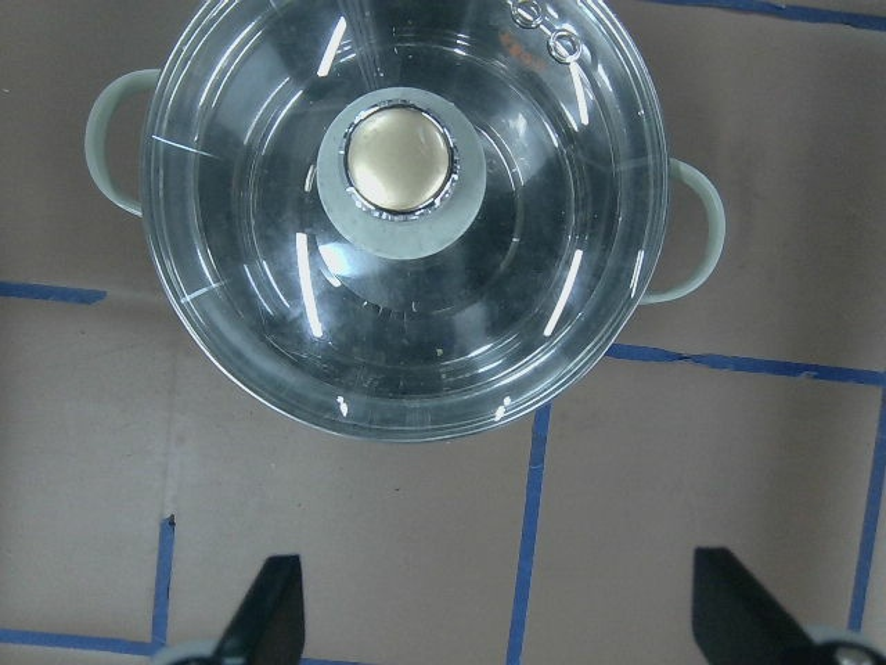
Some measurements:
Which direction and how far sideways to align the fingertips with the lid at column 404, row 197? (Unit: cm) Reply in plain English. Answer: Taken left-right from the claw, the lid at column 404, row 197 is located 2.7 cm to the left.
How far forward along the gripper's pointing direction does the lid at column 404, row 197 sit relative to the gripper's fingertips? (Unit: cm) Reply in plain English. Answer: In the gripper's forward direction, the gap from the tips to the lid at column 404, row 197 measures 9.0 cm.
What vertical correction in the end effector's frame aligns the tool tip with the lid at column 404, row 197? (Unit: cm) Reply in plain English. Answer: In the gripper frame, the vertical correction needed to align with the lid at column 404, row 197 is 9.8 cm up.
